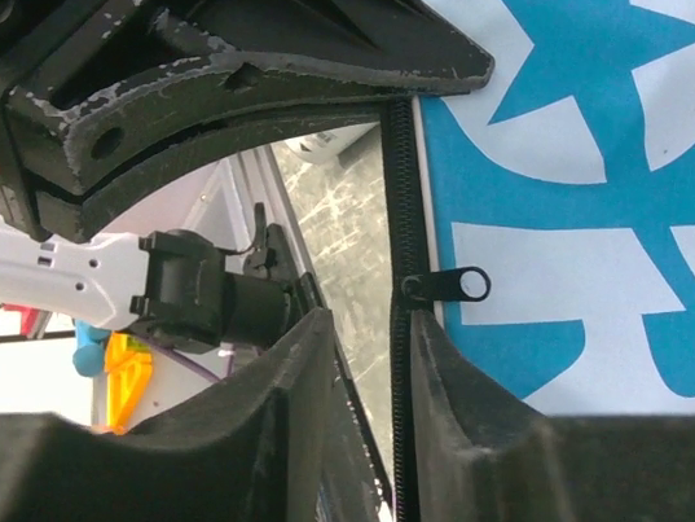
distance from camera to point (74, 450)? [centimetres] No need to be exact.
4
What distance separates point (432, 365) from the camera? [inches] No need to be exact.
4
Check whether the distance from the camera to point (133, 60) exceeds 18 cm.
no
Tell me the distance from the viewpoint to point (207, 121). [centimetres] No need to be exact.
13
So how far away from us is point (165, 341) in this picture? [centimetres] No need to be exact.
45
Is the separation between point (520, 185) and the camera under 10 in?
yes
